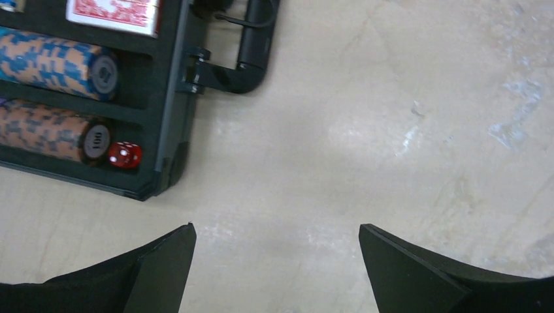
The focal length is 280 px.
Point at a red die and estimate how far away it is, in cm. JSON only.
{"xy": [125, 151], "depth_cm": 22.2}
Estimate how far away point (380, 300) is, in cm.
11.7
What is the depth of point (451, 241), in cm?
25.1
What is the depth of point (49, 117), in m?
0.205
